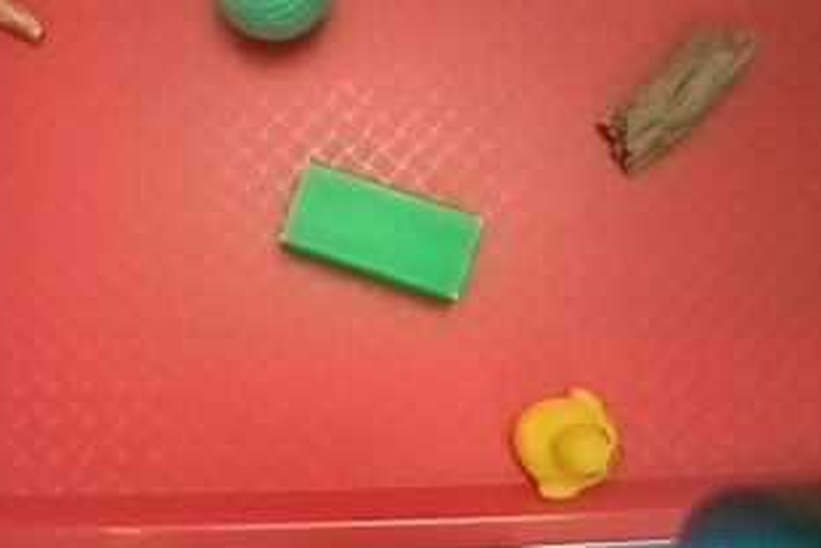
[request] Suppose the planner flips the frame vertically. Which side, left or right, holds the duck?
[reply] Right.
[request] If the screen darkens row by row starting at the top, which of the block at pixel (382, 228) or the duck goes dark first?
[reply] The block.
[request] As a shutter curtain closes across the frame starting from the right, which is hidden last, the duck or the block at pixel (382, 228)?
[reply] The block.
